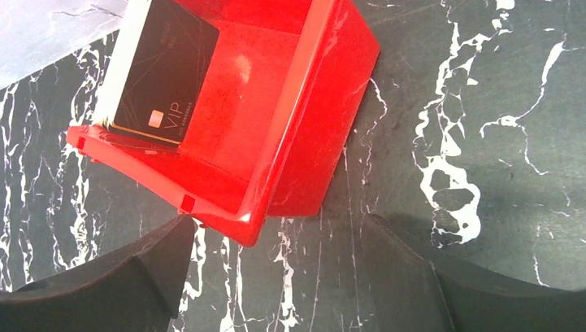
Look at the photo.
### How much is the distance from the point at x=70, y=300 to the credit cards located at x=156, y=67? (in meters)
0.188 m

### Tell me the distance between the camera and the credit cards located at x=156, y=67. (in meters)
0.225 m

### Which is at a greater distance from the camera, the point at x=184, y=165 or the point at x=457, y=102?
the point at x=184, y=165

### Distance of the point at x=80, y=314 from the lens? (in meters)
0.069 m

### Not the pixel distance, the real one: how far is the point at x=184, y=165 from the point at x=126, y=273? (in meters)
0.124 m

